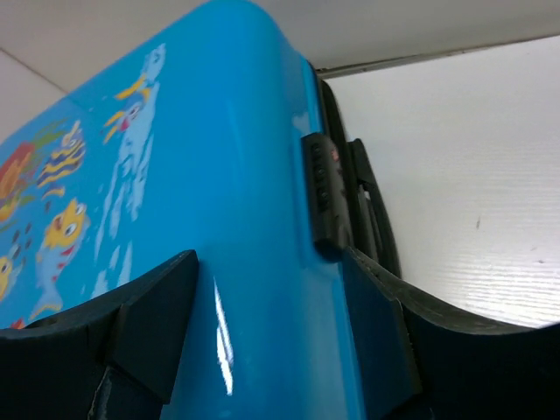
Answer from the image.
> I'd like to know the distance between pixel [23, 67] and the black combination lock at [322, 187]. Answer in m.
0.842 m
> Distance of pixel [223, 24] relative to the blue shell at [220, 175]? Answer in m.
0.118 m
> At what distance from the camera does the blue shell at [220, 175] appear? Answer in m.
0.167 m
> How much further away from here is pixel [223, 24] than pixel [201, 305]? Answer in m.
0.080 m
